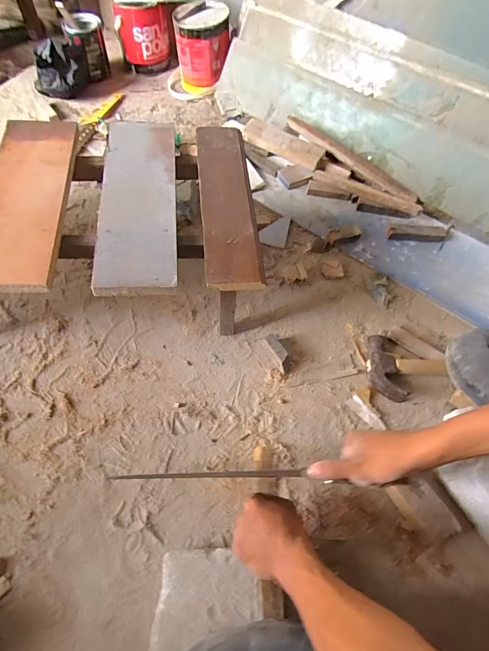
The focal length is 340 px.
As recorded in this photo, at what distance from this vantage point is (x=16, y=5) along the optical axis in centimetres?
125.8

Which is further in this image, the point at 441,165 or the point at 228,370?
the point at 441,165

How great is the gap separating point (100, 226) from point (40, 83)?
0.814 metres

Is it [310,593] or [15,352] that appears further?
[15,352]

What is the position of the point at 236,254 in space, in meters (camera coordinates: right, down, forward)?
(-0.014, -0.096, 0.510)

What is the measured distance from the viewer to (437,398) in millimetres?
648

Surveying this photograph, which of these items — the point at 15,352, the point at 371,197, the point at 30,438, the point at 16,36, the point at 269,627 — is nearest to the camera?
the point at 269,627

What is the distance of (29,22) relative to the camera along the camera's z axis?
1.313 meters

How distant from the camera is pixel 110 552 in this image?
465 mm

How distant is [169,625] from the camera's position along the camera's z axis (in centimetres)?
37.6

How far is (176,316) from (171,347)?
0.073 m

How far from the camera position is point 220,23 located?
1011 mm

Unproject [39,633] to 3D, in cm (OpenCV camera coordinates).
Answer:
(-28.7, 43.1, 40.7)

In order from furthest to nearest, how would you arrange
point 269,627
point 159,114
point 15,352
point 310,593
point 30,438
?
point 159,114 → point 15,352 → point 30,438 → point 269,627 → point 310,593

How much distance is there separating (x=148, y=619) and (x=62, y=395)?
38.4 cm

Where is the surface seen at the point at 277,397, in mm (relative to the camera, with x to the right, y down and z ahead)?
(58, 138, 623)

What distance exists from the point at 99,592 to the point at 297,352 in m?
0.516

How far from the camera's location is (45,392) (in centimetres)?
59.1

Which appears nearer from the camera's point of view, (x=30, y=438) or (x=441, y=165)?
(x=30, y=438)

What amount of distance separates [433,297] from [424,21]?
1.996ft

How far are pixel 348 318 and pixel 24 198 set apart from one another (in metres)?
0.602

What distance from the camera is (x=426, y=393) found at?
2.151 ft

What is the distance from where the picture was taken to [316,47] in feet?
3.192
